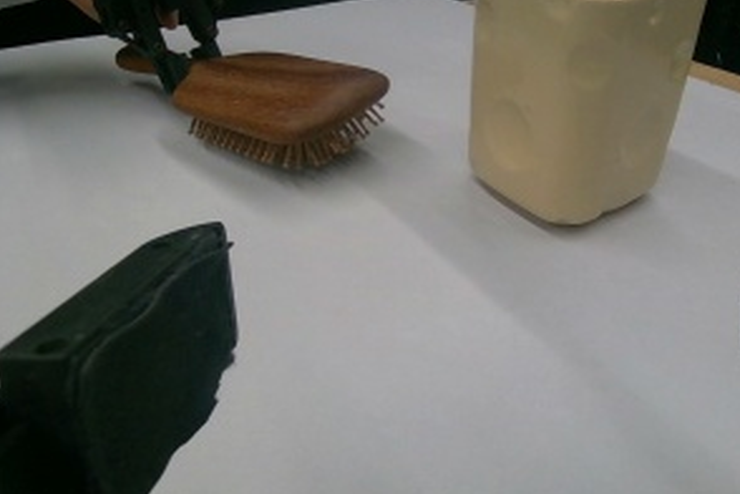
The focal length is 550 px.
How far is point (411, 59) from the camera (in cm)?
47.3
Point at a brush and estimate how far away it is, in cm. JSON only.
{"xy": [285, 109], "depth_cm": 28.8}
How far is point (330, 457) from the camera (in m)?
0.167
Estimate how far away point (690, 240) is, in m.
0.260
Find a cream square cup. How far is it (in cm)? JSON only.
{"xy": [590, 18], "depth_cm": 20.5}
